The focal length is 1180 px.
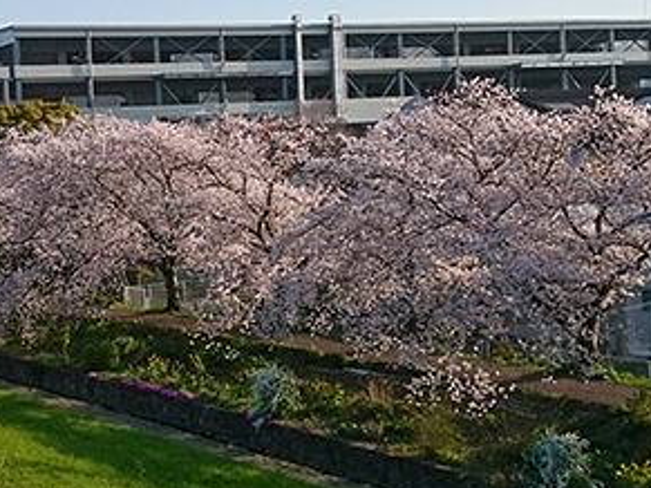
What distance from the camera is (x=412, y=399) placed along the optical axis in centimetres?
2063

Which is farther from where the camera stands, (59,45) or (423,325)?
(59,45)

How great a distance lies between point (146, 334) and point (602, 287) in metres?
11.8

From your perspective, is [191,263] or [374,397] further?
[191,263]

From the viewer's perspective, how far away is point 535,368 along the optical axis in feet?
75.9

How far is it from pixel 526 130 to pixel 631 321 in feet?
19.0

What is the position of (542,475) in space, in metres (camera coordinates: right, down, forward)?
(2.99, 3.18, 16.50)

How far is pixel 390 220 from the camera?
22538mm

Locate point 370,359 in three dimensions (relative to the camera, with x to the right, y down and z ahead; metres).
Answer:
(0.92, 2.36, 24.44)

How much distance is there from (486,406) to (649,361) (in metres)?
3.83

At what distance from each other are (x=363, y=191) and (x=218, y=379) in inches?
191

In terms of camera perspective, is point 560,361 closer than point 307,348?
Yes

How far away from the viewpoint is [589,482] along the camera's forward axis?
16305 millimetres

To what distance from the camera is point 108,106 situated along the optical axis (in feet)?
250

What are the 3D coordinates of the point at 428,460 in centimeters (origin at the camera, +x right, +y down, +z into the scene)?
(157, 329, 1826)

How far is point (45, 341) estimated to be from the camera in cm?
2908

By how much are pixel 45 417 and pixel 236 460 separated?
473 cm

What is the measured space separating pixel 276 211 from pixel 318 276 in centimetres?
616

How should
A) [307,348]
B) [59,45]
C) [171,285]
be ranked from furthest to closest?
[59,45]
[171,285]
[307,348]

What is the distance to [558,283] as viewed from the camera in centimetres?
2072

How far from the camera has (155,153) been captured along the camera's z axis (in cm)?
2985

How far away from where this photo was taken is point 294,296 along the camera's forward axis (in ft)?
78.5

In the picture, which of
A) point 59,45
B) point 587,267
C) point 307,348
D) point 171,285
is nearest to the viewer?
point 587,267
